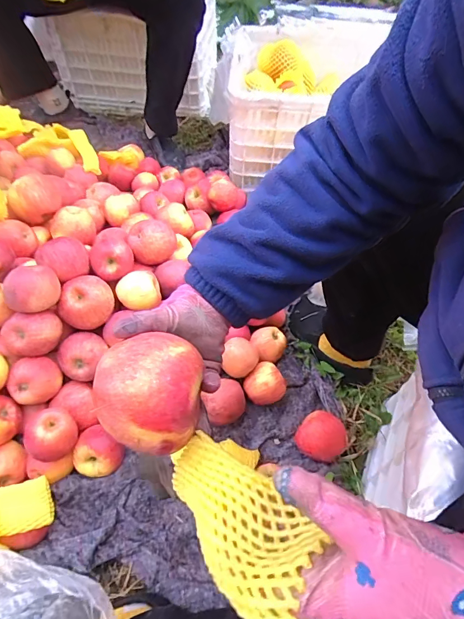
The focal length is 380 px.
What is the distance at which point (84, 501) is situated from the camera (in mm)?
607

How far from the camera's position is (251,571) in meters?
0.23

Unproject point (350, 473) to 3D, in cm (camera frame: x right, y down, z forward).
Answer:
(19.9, 27.4, 64.2)

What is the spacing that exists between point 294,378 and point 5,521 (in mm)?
511

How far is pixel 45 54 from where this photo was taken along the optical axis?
48.37 inches

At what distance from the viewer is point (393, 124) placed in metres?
0.26

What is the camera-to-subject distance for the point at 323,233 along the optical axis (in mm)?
337

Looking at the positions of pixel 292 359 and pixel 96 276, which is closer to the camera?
pixel 96 276

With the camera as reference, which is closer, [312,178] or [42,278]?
[312,178]

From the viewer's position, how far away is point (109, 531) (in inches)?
22.33

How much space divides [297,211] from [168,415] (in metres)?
0.20

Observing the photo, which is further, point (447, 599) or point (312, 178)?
point (312, 178)

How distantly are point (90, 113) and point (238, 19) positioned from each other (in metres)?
0.87

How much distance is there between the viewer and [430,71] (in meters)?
0.23

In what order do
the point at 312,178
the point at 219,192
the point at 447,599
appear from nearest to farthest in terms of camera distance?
the point at 447,599, the point at 312,178, the point at 219,192

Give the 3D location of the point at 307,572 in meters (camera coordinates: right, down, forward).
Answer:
(0.042, 0.146, 0.212)

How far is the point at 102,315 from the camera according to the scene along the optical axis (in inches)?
25.47

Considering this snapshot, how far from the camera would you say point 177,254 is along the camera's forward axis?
792mm

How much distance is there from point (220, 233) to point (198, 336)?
99mm

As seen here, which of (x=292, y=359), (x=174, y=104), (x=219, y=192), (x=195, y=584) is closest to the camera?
(x=195, y=584)

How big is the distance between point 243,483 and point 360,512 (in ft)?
0.34

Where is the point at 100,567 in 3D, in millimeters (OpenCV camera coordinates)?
(-185, 364, 539)

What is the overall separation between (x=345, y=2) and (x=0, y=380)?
1953 millimetres
